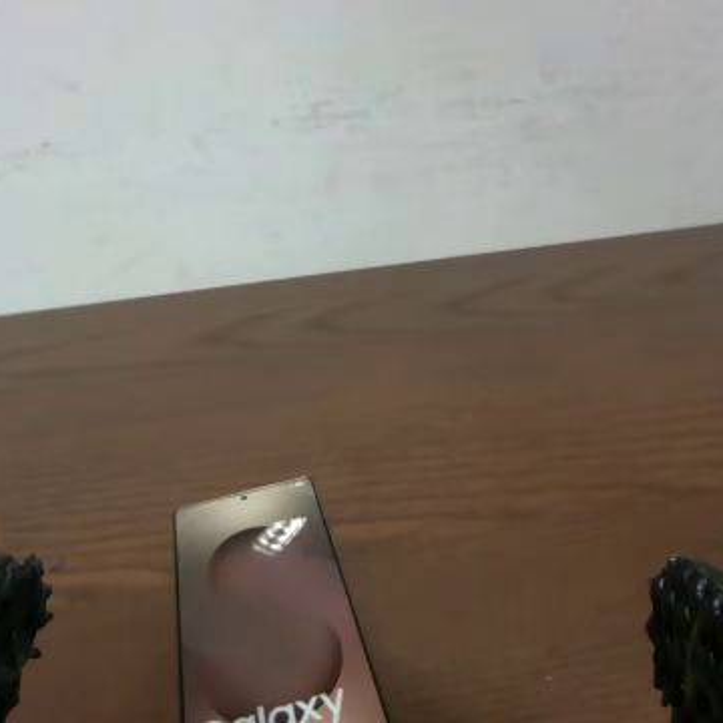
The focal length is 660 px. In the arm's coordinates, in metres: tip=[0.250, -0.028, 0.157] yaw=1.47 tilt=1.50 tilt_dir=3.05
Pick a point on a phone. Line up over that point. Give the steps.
Phone: pixel (274, 661)
Going straight down, the gripper lands: below the picture
Error right in the picture: about -0.042 m
Error up in the picture: about 0.102 m
Picture right, in the arm's axes = (cos(yaw), sin(yaw)) = (cos(1.47), sin(1.47)) = (0.101, 0.995)
Picture up, in the arm's axes = (-sin(yaw), cos(yaw)) = (-0.995, 0.101)
Move = error right * picture right + error up * picture up = -0.042 * (0.101, 0.995) + 0.102 * (-0.995, 0.101) = (-0.106, -0.031) m
Target = tip + move = (0.250, -0.028) + (-0.106, -0.031) = (0.144, -0.059) m
Distance to move = sqrt((-0.106)^2 + (-0.031)^2) = 0.110 m
Lined up already (within 0.02 m)? 0.110 >= 0.02, so no
